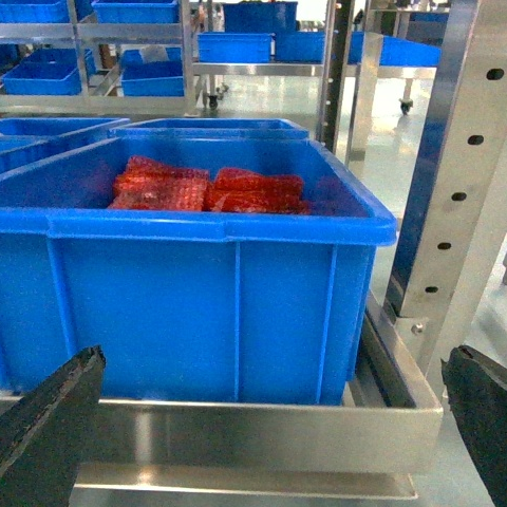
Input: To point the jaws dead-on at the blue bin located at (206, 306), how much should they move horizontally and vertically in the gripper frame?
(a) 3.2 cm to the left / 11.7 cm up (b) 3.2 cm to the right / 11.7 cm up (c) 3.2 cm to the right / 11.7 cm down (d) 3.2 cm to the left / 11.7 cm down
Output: d
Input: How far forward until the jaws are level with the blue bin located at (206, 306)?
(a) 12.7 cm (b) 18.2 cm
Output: b
